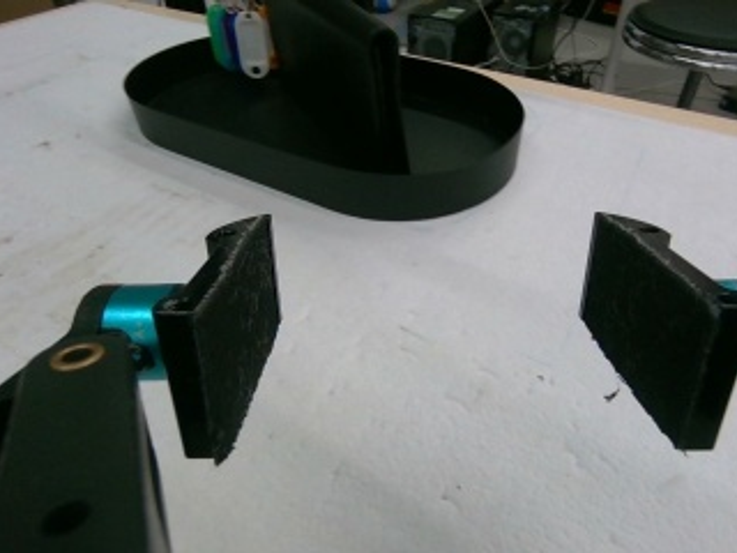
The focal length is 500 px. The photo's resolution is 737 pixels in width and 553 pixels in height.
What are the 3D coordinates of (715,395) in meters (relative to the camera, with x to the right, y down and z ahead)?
(0.055, 0.019, 0.076)

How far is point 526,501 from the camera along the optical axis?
0.16 meters

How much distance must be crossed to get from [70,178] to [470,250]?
0.26 m

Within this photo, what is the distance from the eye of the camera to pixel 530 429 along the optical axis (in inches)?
7.09

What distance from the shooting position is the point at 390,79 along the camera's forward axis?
0.25 m

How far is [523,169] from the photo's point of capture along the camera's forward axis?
12.18 inches

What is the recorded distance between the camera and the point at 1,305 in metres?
0.24

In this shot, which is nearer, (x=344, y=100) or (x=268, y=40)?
(x=344, y=100)

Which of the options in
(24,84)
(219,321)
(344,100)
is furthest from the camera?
(24,84)

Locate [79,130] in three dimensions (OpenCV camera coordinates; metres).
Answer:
(-0.212, -0.108, 0.376)

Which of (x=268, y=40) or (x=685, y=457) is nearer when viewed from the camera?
(x=685, y=457)

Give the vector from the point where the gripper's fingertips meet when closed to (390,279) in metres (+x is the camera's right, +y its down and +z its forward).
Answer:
(-0.003, -0.007, 0.130)

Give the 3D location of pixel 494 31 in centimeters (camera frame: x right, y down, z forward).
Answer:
(41.1, -80.2, 161.1)

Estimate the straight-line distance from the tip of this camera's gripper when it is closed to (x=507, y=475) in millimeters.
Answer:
88

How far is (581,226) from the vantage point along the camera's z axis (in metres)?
0.26

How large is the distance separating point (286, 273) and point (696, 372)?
0.646 feet

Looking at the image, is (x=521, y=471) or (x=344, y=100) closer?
(x=521, y=471)

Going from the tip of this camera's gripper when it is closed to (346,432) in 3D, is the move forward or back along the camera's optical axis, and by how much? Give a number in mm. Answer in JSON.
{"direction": "forward", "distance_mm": 72}

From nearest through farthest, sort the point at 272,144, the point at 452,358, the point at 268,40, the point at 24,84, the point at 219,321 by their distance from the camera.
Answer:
the point at 219,321 → the point at 452,358 → the point at 272,144 → the point at 268,40 → the point at 24,84

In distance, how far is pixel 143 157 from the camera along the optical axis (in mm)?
341

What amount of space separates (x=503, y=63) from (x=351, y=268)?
1611mm

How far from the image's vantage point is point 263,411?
7.57 inches

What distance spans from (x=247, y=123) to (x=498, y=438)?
0.29m

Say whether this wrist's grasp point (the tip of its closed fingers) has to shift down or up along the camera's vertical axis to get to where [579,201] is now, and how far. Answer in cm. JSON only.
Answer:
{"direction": "up", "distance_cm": 5.2}

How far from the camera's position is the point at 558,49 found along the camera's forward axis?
2.05m

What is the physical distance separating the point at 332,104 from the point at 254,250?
243 millimetres

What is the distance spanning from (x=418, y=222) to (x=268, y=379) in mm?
121
